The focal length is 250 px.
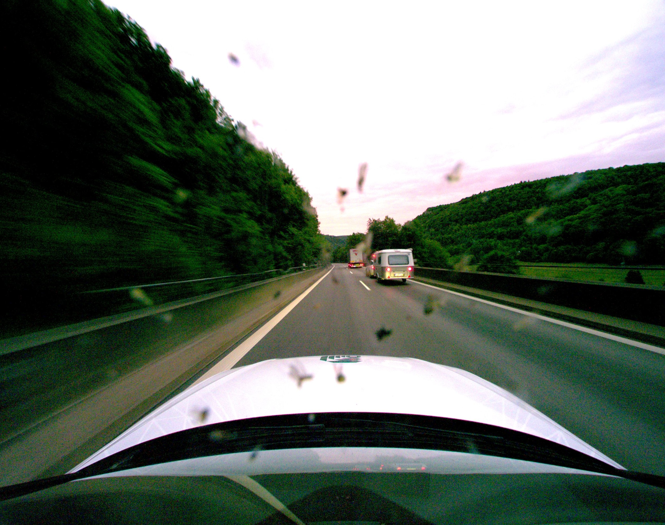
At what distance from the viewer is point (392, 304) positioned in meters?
8.54

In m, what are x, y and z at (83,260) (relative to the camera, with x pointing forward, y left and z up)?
(6.66, 6.78, 0.02)

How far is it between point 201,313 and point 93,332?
2178 millimetres

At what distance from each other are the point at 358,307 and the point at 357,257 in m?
41.0

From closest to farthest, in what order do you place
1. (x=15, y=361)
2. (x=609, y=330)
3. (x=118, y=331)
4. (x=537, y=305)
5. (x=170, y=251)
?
1. (x=15, y=361)
2. (x=118, y=331)
3. (x=609, y=330)
4. (x=537, y=305)
5. (x=170, y=251)

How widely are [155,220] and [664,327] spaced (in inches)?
621

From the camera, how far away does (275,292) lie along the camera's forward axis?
1066cm

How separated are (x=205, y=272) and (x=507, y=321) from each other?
43.3 ft

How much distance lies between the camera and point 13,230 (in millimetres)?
6111

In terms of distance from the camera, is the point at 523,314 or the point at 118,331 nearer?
the point at 118,331

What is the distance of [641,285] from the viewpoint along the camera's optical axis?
17.1 ft

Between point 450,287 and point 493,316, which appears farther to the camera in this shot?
point 450,287

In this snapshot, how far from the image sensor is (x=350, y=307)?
826cm

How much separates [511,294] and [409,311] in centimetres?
435

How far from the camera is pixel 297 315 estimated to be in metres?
7.27

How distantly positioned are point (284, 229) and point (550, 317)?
4272 cm

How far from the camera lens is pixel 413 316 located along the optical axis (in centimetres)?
673

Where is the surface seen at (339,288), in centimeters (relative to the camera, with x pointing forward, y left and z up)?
(1448, -12, -156)

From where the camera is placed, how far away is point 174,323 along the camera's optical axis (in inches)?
164

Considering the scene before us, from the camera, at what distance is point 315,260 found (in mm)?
48457

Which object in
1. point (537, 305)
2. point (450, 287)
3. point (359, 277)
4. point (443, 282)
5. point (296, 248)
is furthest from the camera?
point (296, 248)

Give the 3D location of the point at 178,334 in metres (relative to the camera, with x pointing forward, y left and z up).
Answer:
(4.20, 2.68, -1.22)
